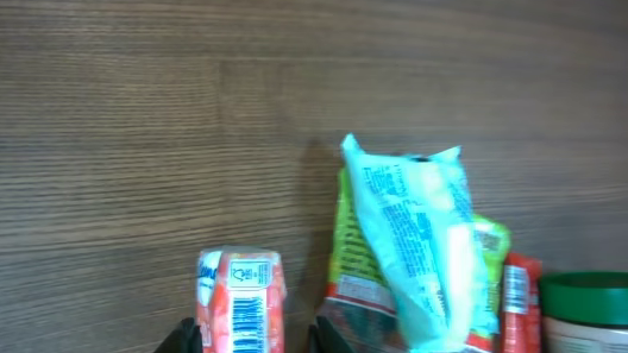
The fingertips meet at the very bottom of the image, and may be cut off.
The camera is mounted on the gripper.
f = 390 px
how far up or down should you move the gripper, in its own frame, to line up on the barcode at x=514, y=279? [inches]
The gripper should go 4 in down.
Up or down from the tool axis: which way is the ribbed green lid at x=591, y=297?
The gripper should go down.
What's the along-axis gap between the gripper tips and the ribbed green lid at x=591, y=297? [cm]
Close to 12 cm.
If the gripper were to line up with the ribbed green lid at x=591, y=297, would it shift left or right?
Going by the photo, right.
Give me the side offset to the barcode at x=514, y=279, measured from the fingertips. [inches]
My estimate is 7 in to the right.
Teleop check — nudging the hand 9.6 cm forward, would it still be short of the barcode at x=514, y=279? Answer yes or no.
yes
